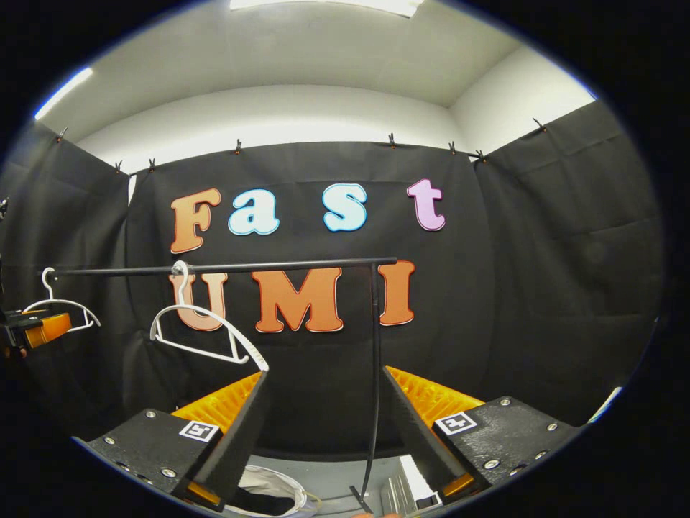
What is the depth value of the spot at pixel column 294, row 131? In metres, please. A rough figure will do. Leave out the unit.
1.10
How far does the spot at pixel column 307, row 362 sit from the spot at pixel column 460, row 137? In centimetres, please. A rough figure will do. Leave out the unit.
206
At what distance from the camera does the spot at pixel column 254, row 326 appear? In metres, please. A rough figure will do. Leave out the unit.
0.94
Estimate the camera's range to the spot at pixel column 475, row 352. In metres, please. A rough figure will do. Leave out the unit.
1.05
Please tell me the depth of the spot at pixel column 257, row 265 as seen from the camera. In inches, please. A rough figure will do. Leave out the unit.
17
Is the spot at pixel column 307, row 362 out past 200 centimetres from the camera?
No
